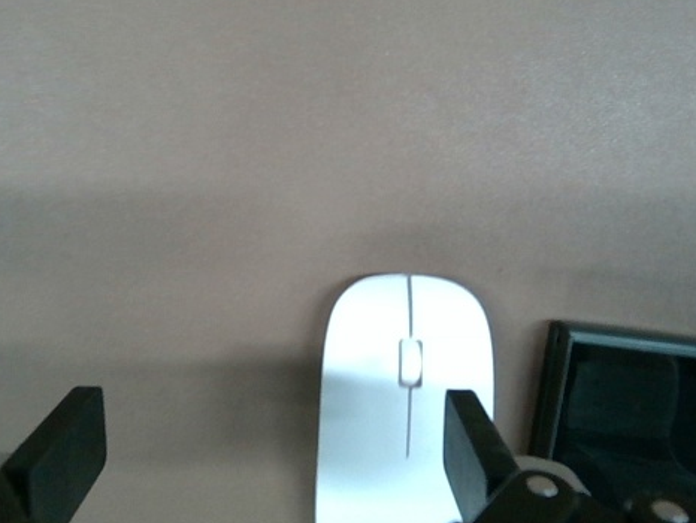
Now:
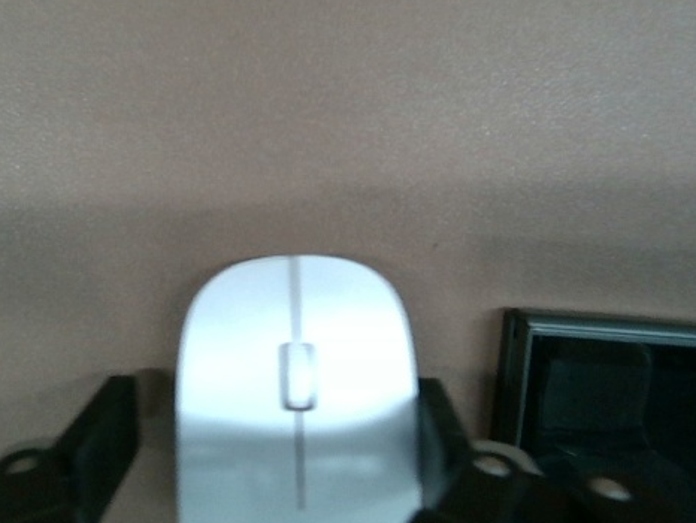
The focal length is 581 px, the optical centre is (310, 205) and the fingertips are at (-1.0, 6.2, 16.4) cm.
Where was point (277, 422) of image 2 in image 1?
[394, 394]
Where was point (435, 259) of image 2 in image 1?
[499, 280]
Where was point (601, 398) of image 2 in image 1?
[620, 393]
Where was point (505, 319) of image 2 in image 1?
[550, 328]
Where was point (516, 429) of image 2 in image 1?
[552, 426]
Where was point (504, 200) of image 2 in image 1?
[554, 238]
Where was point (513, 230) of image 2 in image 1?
[559, 261]
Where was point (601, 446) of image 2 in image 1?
[623, 450]
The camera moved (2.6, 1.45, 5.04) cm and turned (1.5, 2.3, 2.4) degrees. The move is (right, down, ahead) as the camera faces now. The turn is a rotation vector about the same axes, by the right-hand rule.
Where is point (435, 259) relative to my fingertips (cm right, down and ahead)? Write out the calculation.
In image 1: (499, 280)
Lens distortion: small
Without the rotation = (499, 280) rotated by (-1.5, -2.3, -2.4) degrees = (477, 287)
Parallax in x = 477 − 435 = 42 px
Pixels from centre = 477 − 310 = 167 px
Depth = (focal length × move right − pixels from centre × move ahead) / parallax = (581 × 2.6 − 167 × 5.04) / 42 = (1510.6 − 841.68) / 42 = 668.92 / 42 = 15.9 cm
Right of the camera = (x − centre x) × depth / focal length = (435 − 310) × 15.9 / 581 = 3.4 cm
Down from the camera = (y − centre y) × depth / focal length = (259 − 205) × 15.9 / 581 = 1.5 cm
From the fingertips = (right, down, depth) − fingertips = (3.4, 1.5, 15.9) − (-1.0, 6.2, 16.4) = (4.4, -4.7, -0.5) cm
Between the fingers? no
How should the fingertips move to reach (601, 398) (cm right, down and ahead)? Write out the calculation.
In image 1: (620, 393)
Lens distortion: small
Without the rotation = (620, 393) rotated by (-1.5, -2.3, -2.4) degrees = (601, 393)
Parallax in y = 393 − 398 = -5 px, too small to triangulate
Estimated depth ≈ 14.5 cm
Right of the camera = (x − centre x) × depth / focal length = (601 − 310) × 14.5 / 581 = 7.3 cm
Down from the camera = (y − centre y) × depth / focal length = (398 − 205) × 14.5 / 581 = 4.8 cm
From the fingertips = (right, down, depth) − fingertips = (7.3, 4.8, 14.5) − (-1.0, 6.2, 16.4) = (8.3, -1.4, -1.9) cm
Between the fingers? no
